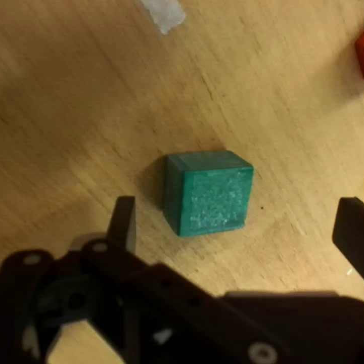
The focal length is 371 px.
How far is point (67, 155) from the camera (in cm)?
16.0
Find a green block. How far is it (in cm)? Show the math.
Location: (218, 200)
Edge pixels: (163, 195), (251, 191)
Size in pixels = sqrt((251 - 163)^2 + (195 - 191)^2) = 88 px
Real size ≈ 4.1 cm
Depth = focal length * real size / size in pixels = 371 * 4.1 / 88 = 17.3 cm
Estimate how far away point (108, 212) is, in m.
0.176
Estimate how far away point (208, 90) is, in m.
0.171
